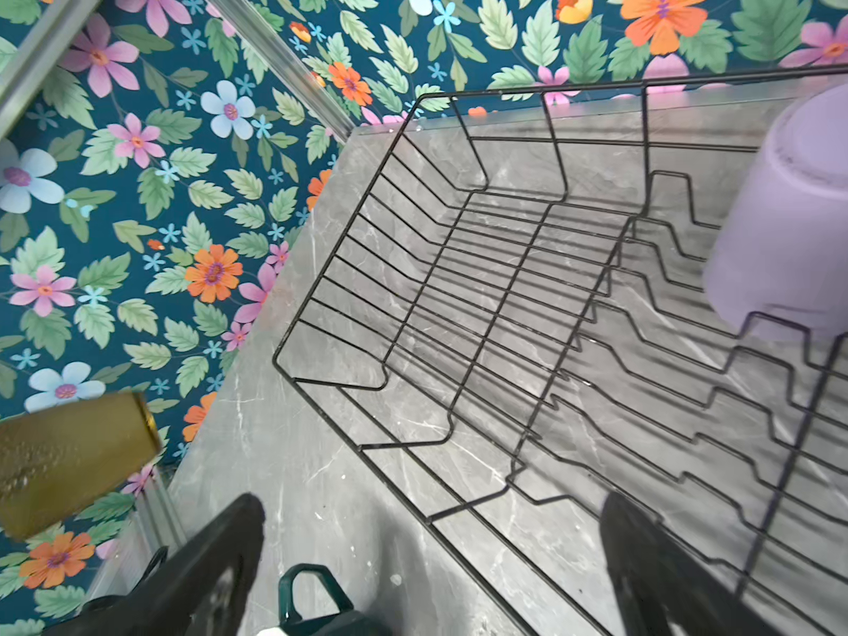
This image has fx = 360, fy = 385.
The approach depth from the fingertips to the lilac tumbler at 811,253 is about 4 inches.
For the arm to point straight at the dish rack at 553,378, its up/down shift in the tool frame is 4 inches down.
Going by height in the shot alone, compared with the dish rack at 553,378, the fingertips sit lower.
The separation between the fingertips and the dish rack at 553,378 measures 10 inches.
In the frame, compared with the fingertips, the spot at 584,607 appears lower.
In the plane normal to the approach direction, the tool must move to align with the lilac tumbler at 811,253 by 7 inches to the right and 1 inch up.
